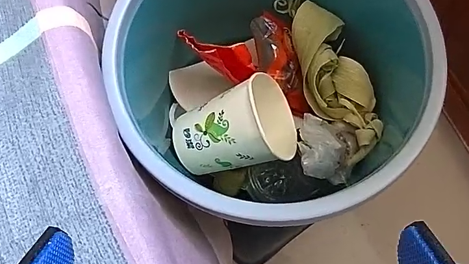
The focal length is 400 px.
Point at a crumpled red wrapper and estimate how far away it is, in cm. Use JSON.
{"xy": [226, 57], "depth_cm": 31.5}
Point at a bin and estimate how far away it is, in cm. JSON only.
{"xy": [430, 38], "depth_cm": 24.7}
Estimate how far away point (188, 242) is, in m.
0.235
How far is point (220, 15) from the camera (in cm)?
37.7
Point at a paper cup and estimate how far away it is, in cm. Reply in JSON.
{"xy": [236, 125], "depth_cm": 28.3}
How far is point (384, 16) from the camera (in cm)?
30.6
